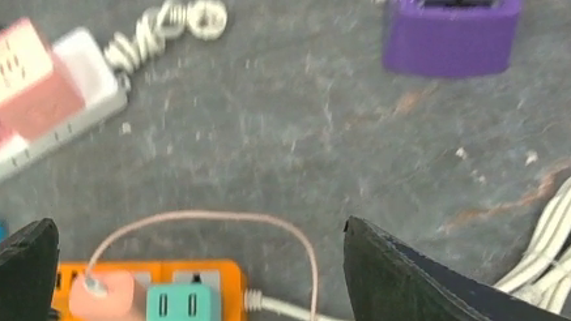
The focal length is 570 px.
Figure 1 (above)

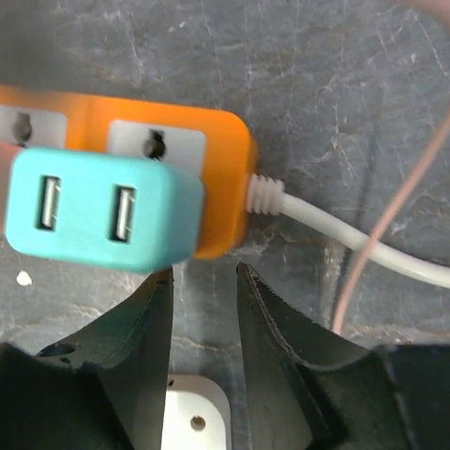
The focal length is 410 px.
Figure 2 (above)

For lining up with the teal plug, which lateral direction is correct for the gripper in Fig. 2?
left
